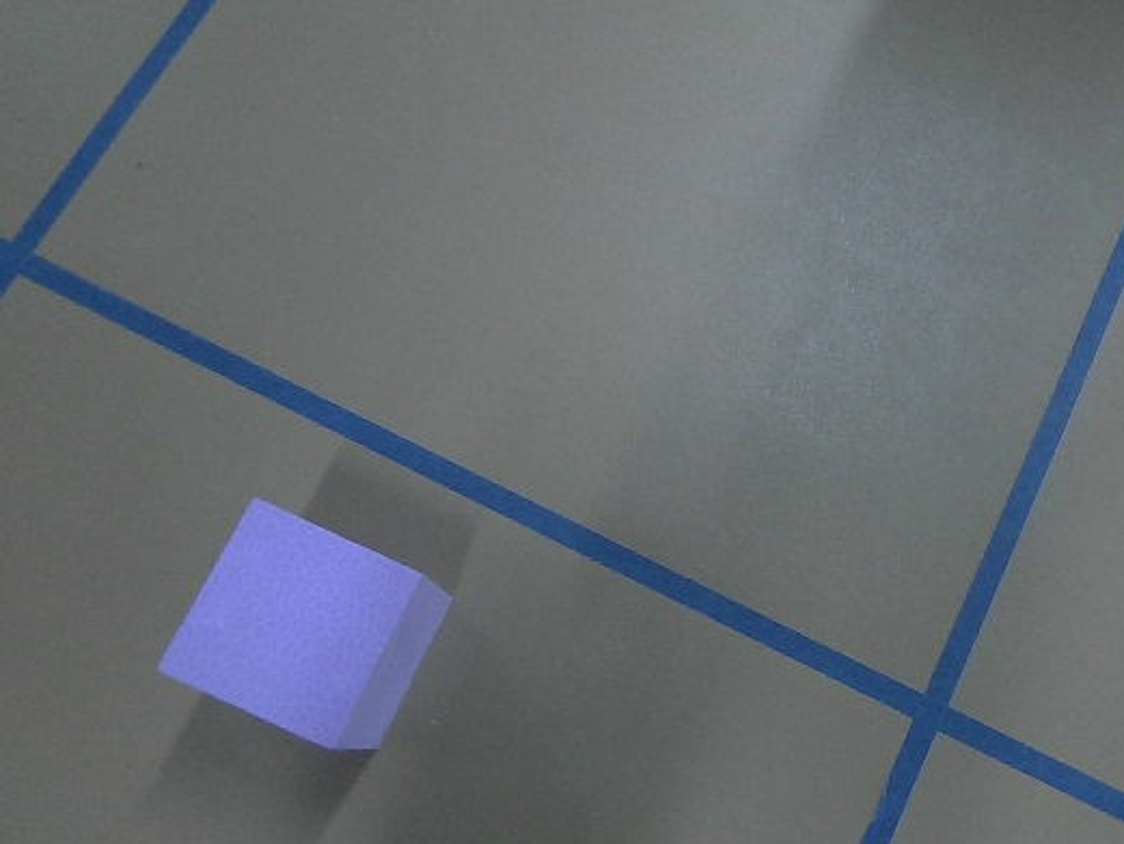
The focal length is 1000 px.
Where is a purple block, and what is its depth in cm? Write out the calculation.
Location: (309, 629)
Edges: (207, 581), (408, 682)
Size in the image = √((408 − 207)² + (682 − 581)²) = 225 px
Real size ≈ 7.5 cm
Depth = focal length × real size / size in the image = 1000 × 7.5 / 225 = 33.3 cm
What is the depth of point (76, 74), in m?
0.41
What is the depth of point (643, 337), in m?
0.41
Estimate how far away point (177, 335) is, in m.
0.39
